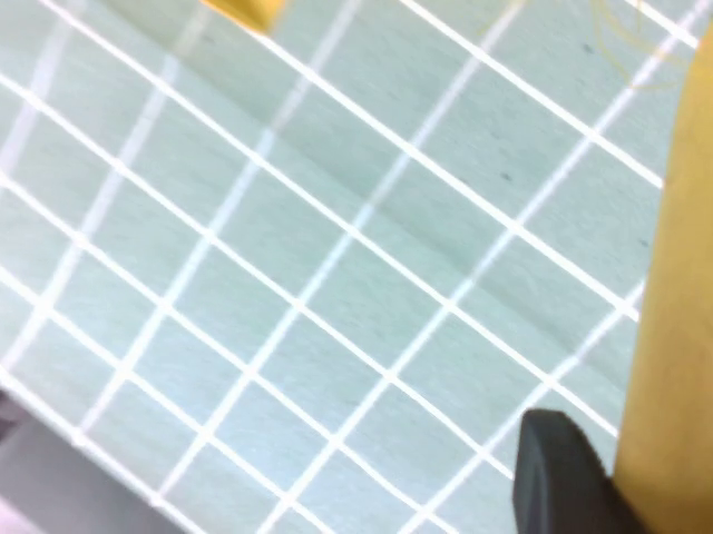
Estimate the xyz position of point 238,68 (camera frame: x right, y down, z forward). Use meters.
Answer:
(-0.044, -0.081, 0.258)

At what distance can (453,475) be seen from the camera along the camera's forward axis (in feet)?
0.912

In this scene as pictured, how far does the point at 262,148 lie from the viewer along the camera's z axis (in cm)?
26.4

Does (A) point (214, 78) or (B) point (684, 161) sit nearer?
(B) point (684, 161)

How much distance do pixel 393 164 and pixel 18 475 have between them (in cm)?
24.9

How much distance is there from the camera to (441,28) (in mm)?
235

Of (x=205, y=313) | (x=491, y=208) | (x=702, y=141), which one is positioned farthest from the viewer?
(x=205, y=313)

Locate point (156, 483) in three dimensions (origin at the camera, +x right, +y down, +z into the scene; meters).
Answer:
(-0.093, 0.095, 0.320)

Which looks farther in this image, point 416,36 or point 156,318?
point 156,318

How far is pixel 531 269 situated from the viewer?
24.7 centimetres

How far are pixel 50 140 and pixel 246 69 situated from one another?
0.312 ft

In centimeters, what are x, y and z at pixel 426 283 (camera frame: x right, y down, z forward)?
(2.8, 0.0, 25.9)

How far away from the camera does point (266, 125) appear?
0.855ft

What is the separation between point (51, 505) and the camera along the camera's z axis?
34.2 cm

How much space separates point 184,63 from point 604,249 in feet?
0.565

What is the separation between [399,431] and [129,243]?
0.140 metres

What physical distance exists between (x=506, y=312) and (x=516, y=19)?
0.103 m

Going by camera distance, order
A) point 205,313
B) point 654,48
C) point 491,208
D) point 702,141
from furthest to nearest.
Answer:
point 205,313, point 491,208, point 654,48, point 702,141

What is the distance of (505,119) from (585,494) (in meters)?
0.173

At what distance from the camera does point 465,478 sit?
0.909ft

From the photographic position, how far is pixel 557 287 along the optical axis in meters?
0.246

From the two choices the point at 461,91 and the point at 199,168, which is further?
the point at 199,168

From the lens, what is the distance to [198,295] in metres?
0.288
